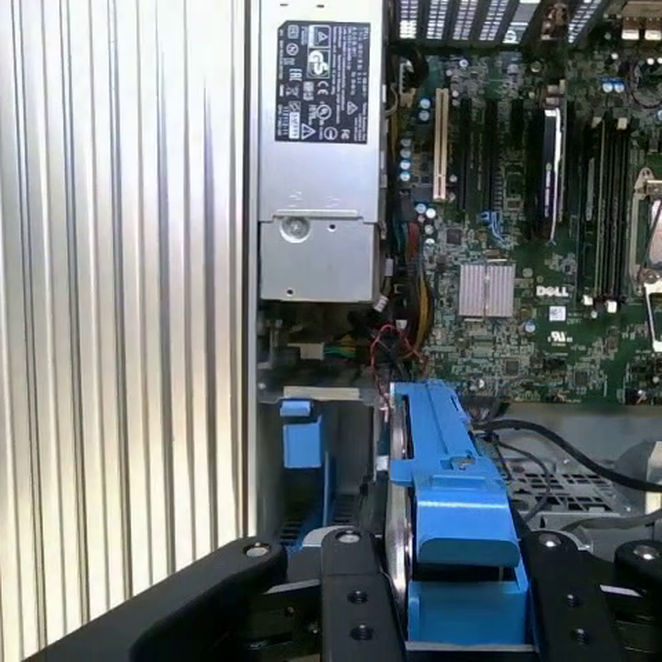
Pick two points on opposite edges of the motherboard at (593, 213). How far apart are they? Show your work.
Actual size ~ 30.1 cm
Edge pixels: (587, 401), (599, 31)
Size in the image = sqrt((599 - 587)**2 + (401 - 31)**2) = 370 px
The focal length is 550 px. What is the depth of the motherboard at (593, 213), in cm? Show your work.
Depth = focal length * actual size / size in the image = 550 * 30.1 / 370 = 44.7 cm
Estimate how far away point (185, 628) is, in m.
0.09
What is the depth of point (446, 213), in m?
0.45
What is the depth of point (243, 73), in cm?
29.4
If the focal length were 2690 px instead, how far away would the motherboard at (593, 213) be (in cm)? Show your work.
Depth = focal length * actual size / size in the image = 2690 * 30.1 / 370 = 218.8 cm
